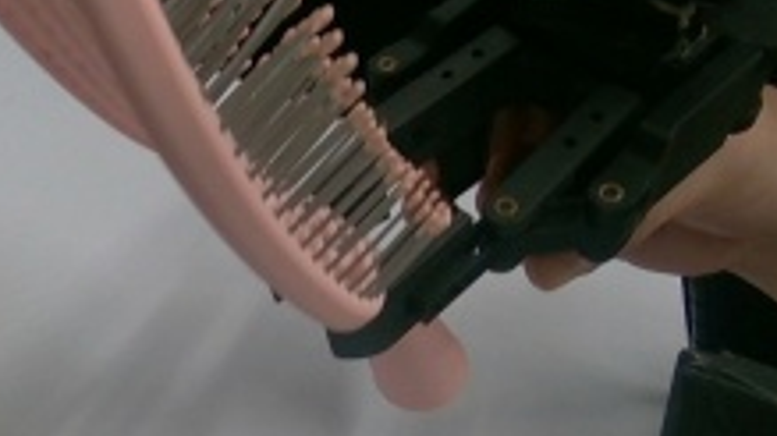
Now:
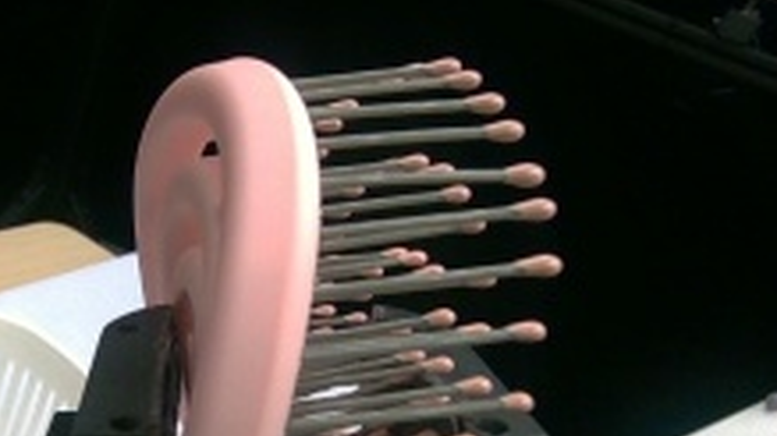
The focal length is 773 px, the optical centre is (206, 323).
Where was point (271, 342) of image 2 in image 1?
moved
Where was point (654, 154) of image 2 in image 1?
out of view
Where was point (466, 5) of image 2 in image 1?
out of view
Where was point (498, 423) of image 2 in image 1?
on the gripper
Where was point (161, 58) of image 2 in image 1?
out of view
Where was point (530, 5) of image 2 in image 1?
out of view
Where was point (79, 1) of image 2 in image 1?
out of view
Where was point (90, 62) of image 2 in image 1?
out of view
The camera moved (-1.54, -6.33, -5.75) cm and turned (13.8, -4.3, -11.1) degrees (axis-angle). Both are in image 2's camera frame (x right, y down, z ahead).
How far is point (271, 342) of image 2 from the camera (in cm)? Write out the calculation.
Same point in image 1: it moved, so can't triangulate
Depth ≈ 6.4 cm
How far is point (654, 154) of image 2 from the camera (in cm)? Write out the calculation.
Same point in image 1: out of view, so can't triangulate
Depth ≈ 114.4 cm
